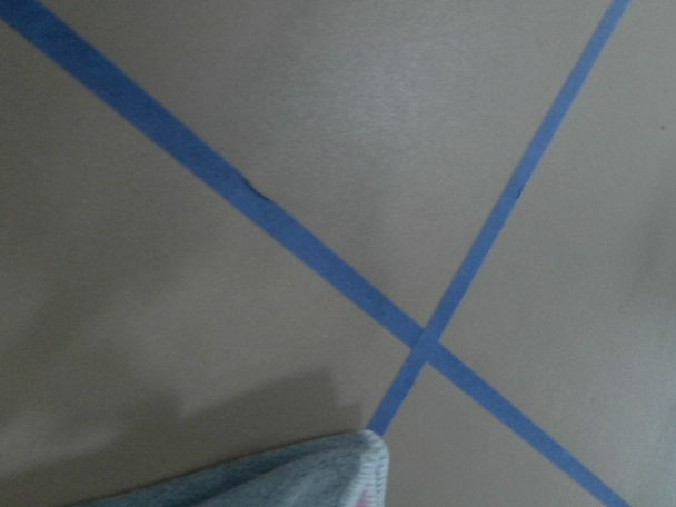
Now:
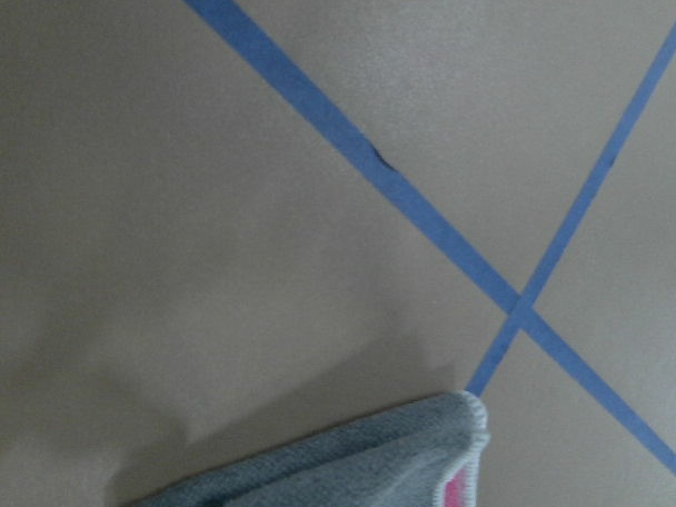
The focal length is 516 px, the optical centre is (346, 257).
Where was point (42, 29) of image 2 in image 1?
out of view
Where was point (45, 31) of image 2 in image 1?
out of view
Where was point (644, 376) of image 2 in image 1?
[575, 410]
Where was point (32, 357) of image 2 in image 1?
out of view
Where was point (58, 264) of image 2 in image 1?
out of view
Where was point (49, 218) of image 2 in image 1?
out of view
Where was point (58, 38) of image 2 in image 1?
out of view
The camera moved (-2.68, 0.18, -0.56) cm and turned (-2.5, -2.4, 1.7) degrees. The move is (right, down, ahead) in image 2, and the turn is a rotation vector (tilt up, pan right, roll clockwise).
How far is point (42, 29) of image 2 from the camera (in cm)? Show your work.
Same point in image 1: out of view, so can't triangulate
Estimated depth ≈ 13.2 cm
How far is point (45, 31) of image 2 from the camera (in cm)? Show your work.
Same point in image 1: out of view, so can't triangulate
Estimated depth ≈ 13.3 cm
